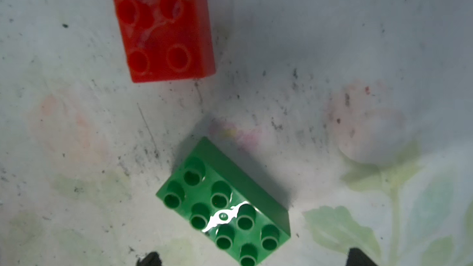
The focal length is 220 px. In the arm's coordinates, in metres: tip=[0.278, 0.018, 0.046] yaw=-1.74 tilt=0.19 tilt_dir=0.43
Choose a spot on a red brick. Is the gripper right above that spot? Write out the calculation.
Red brick: pixel (159, 11)
Where the gripper would land: (253, 232)
Gap right in the picture ~ -0.034 m
Gap up in the picture ~ 0.093 m
Picture right, in the arm's axes = (cos(yaw), sin(yaw)) = (cos(-1.74), sin(-1.74)) = (-0.168, -0.986)
Picture up, in the arm's axes = (-sin(yaw), cos(yaw)) = (0.986, -0.168)
Move = gap right * picture right + gap up * picture up = -0.034 * (-0.168, -0.986) + 0.093 * (0.986, -0.168) = (0.097, 0.018) m
Target = tip + move = (0.278, 0.018) + (0.097, 0.018) = (0.375, 0.036) m
Length of the move = sqrt(0.097**2 + 0.018**2) = 0.099 m
Lined up (within 0.02 m)? 0.099 >= 0.02, so no
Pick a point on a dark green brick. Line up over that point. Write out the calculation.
Dark green brick: pixel (224, 205)
Where the gripper would land: (253, 232)
Gap right in the picture ~ -0.012 m
Gap up in the picture ~ 0.017 m
Picture right, in the arm's axes = (cos(yaw), sin(yaw)) = (cos(-1.74), sin(-1.74)) = (-0.168, -0.986)
Picture up, in the arm's axes = (-sin(yaw), cos(yaw)) = (0.986, -0.168)
Move = gap right * picture right + gap up * picture up = -0.012 * (-0.168, -0.986) + 0.017 * (0.986, -0.168) = (0.019, 0.009) m
Target = tip + move = (0.278, 0.018) + (0.019, 0.009) = (0.297, 0.027) m
Length of the move = sqrt(0.019**2 + 0.009**2) = 0.021 m
Lined up already (within 0.02 m)? 0.021 >= 0.02, so no
